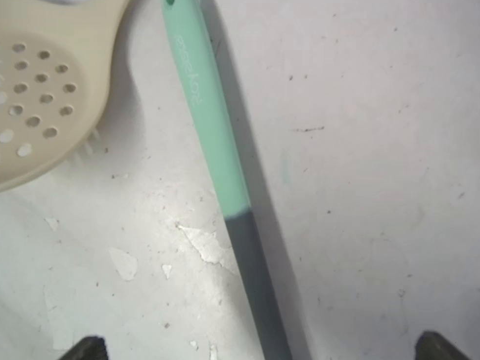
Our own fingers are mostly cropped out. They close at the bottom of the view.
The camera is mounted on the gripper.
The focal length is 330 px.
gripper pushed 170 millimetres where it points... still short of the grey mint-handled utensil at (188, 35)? No
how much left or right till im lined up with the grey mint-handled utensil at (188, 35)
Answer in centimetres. Close to 3.2 centimetres to the left.
